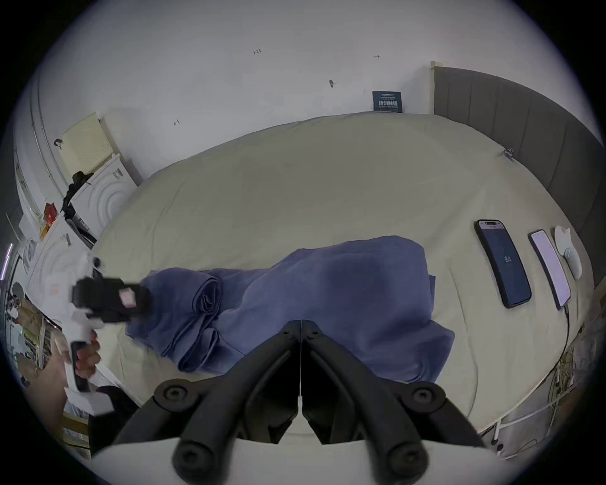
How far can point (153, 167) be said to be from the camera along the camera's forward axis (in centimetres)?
103.7

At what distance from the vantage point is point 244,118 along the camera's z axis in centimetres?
85.8

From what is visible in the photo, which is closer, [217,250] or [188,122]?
[217,250]

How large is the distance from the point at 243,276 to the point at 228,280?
20 mm

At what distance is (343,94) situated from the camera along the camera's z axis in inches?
29.44

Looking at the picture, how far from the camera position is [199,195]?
17.54 inches

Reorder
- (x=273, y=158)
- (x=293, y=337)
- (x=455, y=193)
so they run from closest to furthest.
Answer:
(x=293, y=337)
(x=455, y=193)
(x=273, y=158)

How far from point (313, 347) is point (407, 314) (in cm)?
8.8

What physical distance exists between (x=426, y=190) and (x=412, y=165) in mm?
95

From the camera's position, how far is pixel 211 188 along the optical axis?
449mm

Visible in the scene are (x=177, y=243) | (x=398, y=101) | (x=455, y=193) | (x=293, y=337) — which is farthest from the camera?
(x=398, y=101)

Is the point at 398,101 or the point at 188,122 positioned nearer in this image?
the point at 398,101

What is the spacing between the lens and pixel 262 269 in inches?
8.37

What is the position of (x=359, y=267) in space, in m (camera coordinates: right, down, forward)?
(0.046, 0.020, 0.140)

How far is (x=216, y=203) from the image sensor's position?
384 millimetres

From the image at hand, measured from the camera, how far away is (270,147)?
0.57 meters

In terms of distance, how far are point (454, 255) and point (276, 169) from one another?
1.371 feet

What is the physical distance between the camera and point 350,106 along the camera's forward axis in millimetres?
798

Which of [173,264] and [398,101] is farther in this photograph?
[398,101]

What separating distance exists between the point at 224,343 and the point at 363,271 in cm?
15.2

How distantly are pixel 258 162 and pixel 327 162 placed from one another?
219 millimetres

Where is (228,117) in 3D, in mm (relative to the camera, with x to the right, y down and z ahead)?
(-444, -750, 848)

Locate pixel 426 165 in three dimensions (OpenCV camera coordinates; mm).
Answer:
(279, -175, 318)
